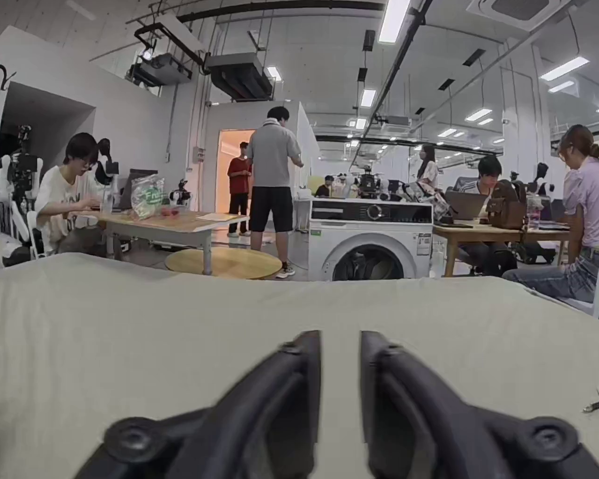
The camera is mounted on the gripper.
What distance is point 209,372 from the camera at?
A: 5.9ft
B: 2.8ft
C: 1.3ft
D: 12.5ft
C

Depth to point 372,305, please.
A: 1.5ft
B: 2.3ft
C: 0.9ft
B

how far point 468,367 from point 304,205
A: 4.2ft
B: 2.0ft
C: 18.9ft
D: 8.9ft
C

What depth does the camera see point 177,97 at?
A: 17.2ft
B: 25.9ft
A

